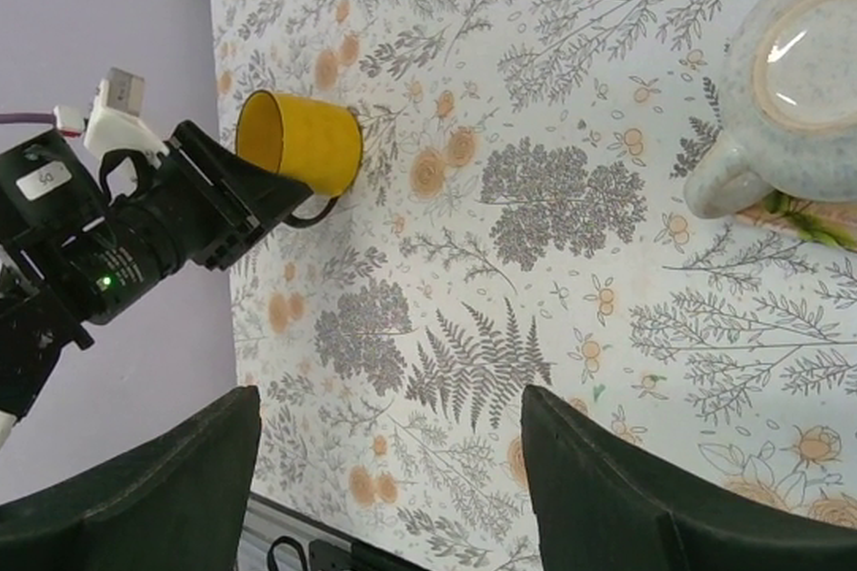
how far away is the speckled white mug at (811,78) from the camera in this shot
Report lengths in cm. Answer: Close to 21.8 cm.
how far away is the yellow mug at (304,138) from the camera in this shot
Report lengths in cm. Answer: Close to 51.8 cm.
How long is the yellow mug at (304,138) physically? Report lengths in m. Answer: 0.115 m, roughly.
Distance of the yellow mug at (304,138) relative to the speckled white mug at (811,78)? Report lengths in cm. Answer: Straight line: 37.9 cm.
